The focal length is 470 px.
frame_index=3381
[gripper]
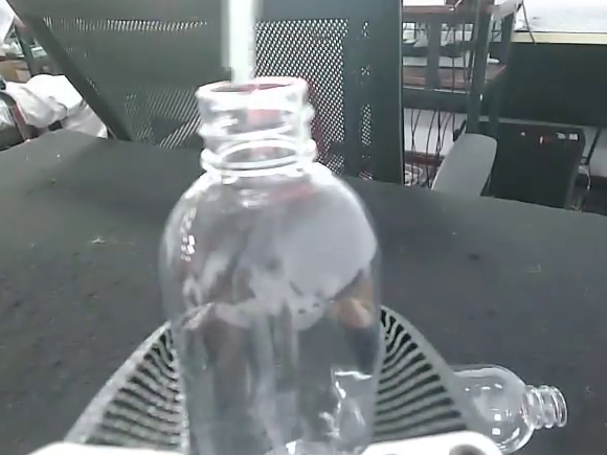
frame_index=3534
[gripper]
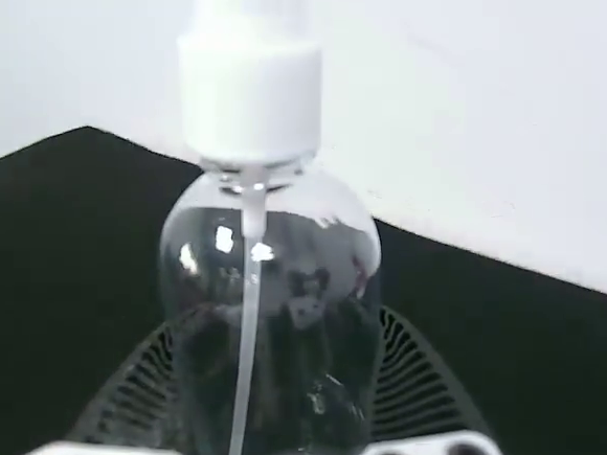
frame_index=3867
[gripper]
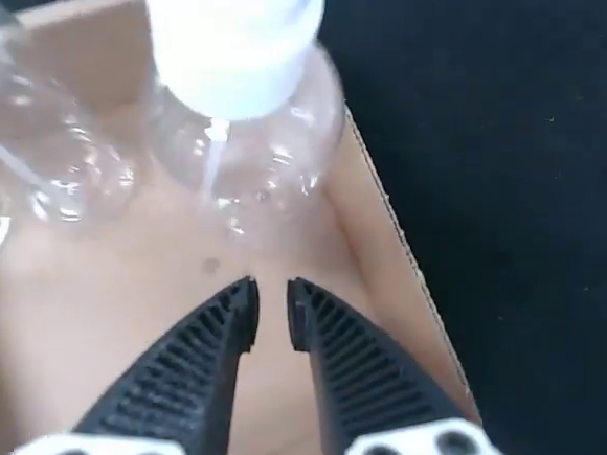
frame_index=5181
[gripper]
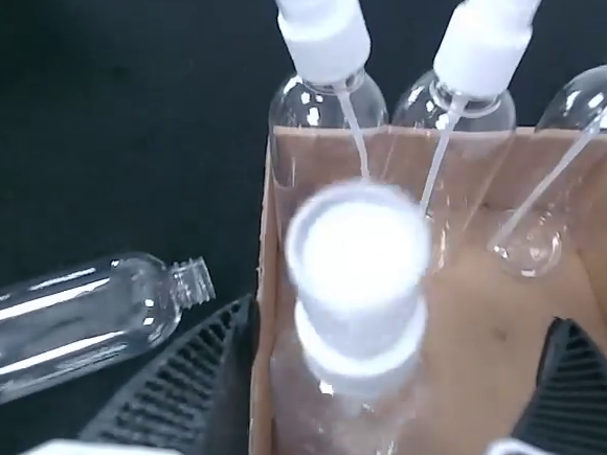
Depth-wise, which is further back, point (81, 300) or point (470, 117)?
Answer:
point (81, 300)
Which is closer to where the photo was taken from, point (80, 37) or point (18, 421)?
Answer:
point (18, 421)
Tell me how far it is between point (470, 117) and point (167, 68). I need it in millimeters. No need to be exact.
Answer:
188 mm
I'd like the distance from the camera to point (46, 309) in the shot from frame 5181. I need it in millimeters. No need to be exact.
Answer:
203 mm
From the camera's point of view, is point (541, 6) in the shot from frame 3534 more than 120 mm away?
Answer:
yes
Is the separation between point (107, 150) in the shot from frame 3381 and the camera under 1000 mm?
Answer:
yes
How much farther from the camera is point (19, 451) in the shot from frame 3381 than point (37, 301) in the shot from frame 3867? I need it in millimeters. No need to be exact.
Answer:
59 mm
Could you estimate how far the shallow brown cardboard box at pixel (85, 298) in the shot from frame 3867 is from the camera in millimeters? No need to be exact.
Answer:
184 mm
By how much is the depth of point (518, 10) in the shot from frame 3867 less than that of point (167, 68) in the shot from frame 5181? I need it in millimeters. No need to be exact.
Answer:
63 mm
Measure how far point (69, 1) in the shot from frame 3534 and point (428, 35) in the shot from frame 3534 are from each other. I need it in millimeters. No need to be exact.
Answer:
298 mm
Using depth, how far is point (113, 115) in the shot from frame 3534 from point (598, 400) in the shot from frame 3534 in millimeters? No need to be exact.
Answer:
401 mm
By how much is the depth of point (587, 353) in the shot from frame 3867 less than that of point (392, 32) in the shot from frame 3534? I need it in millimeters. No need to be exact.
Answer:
62 mm
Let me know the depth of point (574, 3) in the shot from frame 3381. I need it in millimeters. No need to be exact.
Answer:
1489 mm
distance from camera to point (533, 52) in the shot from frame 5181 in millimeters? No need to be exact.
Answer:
292 mm
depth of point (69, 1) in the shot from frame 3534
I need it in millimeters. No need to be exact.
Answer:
384 mm
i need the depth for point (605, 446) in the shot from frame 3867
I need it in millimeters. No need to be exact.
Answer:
187 mm
